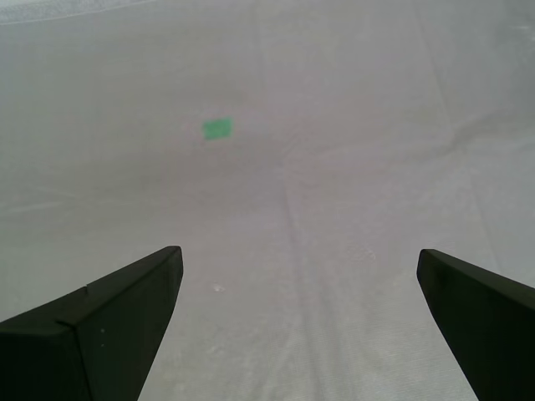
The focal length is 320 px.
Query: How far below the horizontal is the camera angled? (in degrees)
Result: 75
